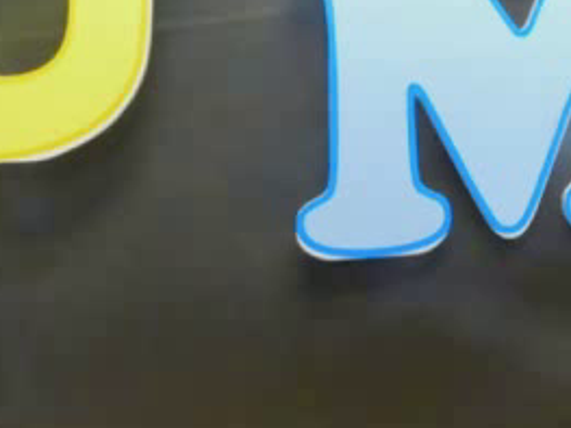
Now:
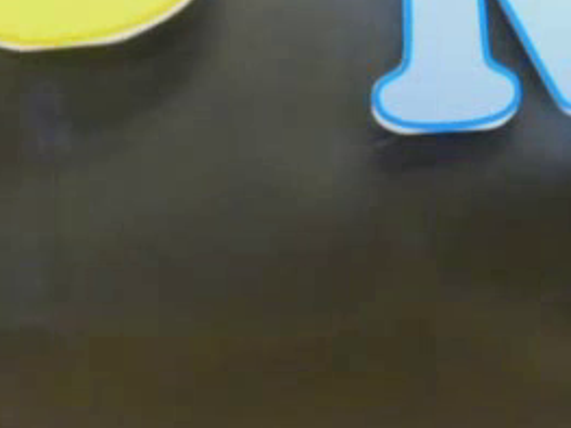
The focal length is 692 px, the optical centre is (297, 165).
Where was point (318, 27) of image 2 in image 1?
[248, 144]
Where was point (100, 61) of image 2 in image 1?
[32, 175]
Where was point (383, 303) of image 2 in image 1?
[312, 416]
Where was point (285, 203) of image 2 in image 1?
[213, 319]
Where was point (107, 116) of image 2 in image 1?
[38, 228]
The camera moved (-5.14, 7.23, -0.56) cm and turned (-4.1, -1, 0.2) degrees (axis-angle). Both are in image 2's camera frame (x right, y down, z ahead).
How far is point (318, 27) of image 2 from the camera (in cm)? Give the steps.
Same point in image 1: (248, 144)
Lens distortion: too large to triangulate
Depth by eye ≈ 57.8 cm
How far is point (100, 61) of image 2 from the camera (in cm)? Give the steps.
Same point in image 1: (32, 175)
Lens distortion: too large to triangulate
Depth by eye ≈ 59.1 cm
